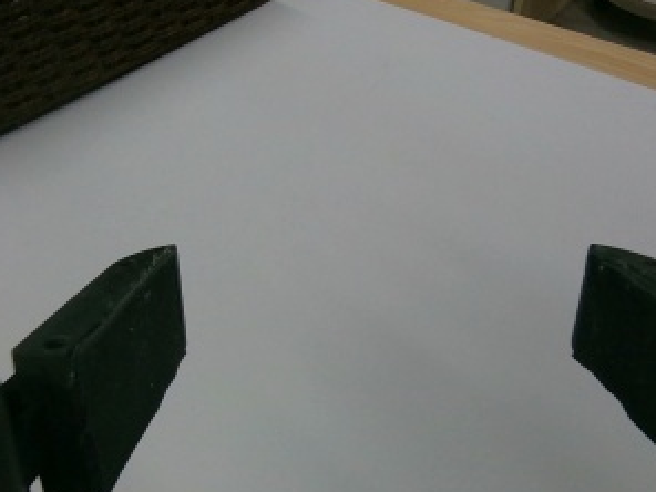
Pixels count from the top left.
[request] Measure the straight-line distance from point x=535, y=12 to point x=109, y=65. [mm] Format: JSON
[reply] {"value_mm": 1517}
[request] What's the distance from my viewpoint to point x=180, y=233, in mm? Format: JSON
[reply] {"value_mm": 289}
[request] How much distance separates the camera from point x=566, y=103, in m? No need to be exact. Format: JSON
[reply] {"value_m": 0.36}
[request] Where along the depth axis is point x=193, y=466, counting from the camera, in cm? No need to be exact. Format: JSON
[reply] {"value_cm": 20}
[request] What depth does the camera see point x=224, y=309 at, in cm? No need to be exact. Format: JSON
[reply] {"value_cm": 25}
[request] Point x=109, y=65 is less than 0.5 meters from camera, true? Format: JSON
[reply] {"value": true}
